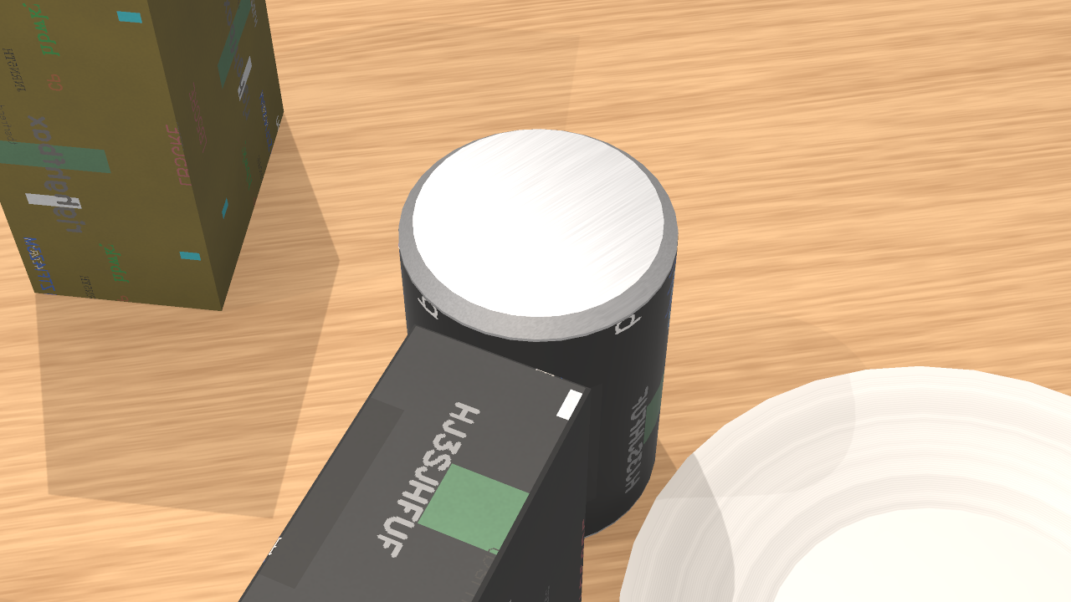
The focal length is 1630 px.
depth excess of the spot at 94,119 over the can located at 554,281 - 67 mm
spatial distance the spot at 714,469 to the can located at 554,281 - 104 mm
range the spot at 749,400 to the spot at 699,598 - 82 mm
